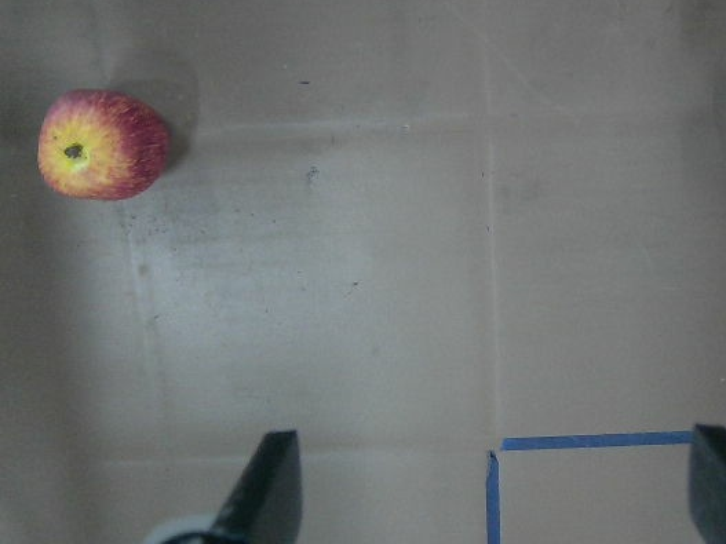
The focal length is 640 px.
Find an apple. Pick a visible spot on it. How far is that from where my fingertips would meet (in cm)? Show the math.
Where the fingertips would meet: pixel (492, 448), depth: about 16.0 cm
Apple: pixel (102, 150), depth: about 36.9 cm
Ahead = object depth - fingertip depth = 36.9 - 16.0 = 20.9 cm
Right of the fingertips: about -21.2 cm
Down from the fingertips: about -9.4 cm
Distance = sqrt(ahead^2 + right^2 + down^2) = sqrt(20.9^2 + (-21.2)^2 + (-9.4)^2) = 31.2 cm
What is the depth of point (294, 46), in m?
0.412
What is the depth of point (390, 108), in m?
0.419
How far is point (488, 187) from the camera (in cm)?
43.0
